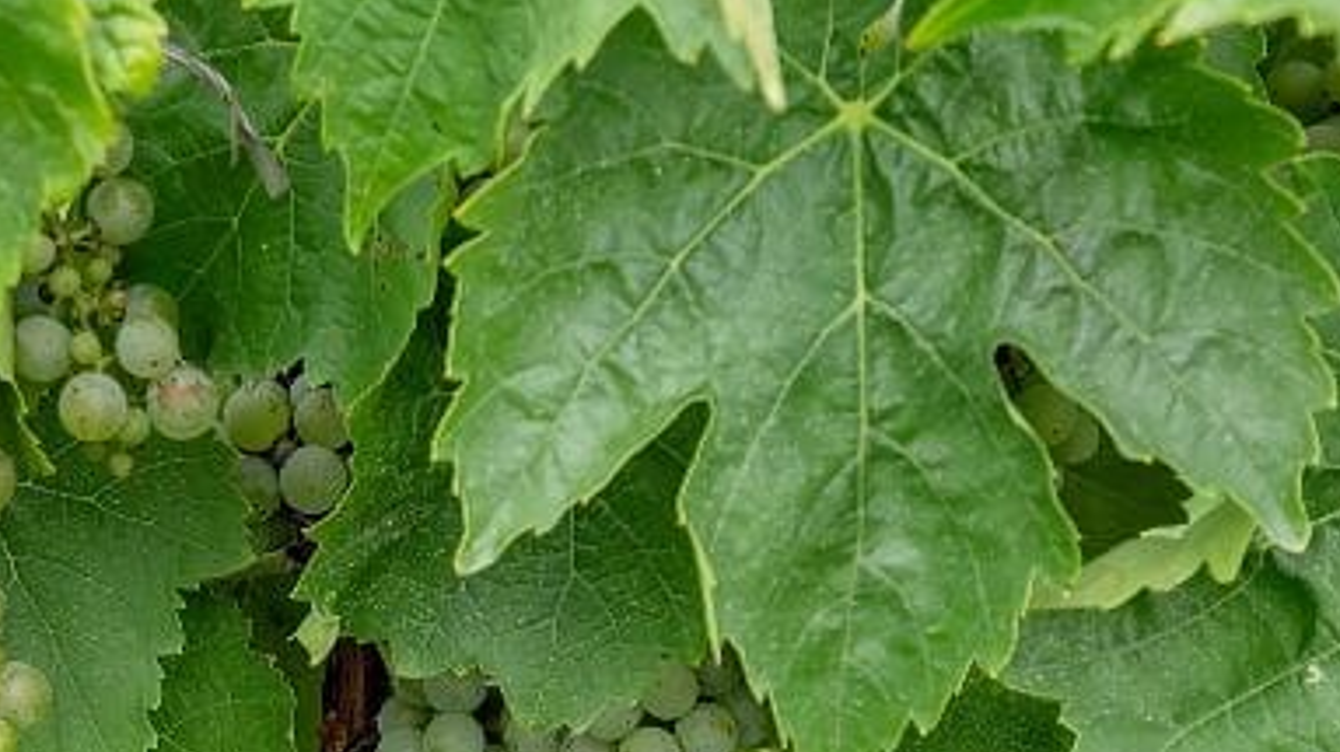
- Say the depth of the grape leaf at (876, 313). [millimetres] No need to be exact. Return JSON.
- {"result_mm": 745}
